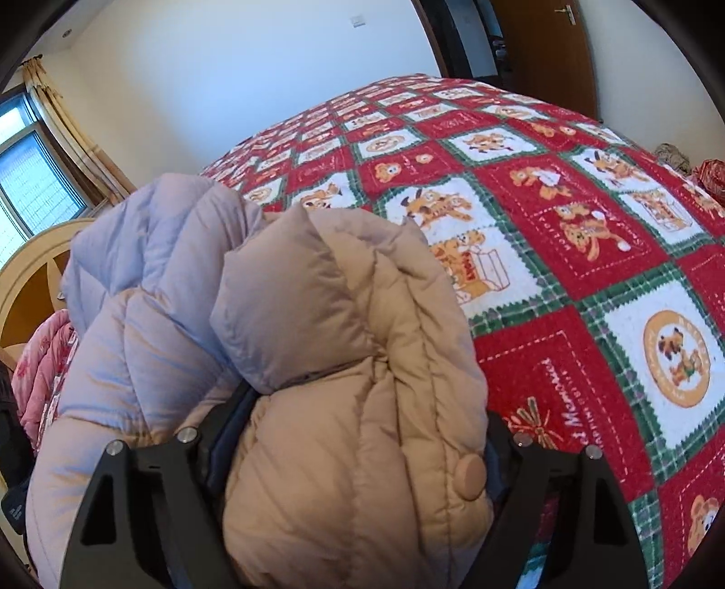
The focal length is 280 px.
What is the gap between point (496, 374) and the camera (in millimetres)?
103

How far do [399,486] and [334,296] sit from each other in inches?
2.34

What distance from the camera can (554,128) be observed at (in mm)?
201

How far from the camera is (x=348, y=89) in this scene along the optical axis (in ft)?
4.876

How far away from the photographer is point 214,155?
65.52 inches

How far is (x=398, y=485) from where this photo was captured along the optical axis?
2.39 inches

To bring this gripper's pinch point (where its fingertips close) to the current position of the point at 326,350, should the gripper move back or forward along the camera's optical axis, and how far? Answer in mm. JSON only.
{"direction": "back", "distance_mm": 45}

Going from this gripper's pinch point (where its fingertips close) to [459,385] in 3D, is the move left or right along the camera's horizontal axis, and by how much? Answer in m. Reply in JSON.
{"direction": "right", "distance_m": 0.031}

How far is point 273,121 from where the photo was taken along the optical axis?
62.28 inches

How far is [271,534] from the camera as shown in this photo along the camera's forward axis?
0.046 m

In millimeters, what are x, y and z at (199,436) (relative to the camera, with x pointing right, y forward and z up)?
(-45, 66, -37)

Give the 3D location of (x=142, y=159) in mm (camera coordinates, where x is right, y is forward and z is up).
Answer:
(-1674, 1475, 1185)

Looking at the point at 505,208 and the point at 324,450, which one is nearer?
the point at 324,450

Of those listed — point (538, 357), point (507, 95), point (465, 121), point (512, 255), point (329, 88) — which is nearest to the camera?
point (538, 357)

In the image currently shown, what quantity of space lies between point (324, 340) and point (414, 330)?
30mm

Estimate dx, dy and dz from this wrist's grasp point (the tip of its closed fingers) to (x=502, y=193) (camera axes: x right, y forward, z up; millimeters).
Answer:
(106, 37, 120)

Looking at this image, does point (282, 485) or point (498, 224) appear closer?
point (282, 485)

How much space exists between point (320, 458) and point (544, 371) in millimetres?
94

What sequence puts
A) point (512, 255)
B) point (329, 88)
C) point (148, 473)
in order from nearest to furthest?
1. point (148, 473)
2. point (512, 255)
3. point (329, 88)

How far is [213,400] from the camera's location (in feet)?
0.312

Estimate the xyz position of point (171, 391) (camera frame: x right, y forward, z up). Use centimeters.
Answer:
(-7.2, 9.0, -3.3)

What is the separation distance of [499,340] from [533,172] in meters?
0.156

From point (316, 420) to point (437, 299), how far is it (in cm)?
5.6

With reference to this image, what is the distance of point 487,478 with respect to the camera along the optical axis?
6.1cm

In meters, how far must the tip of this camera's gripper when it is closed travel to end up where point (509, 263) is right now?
0.103

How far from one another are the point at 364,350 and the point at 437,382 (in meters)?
0.025
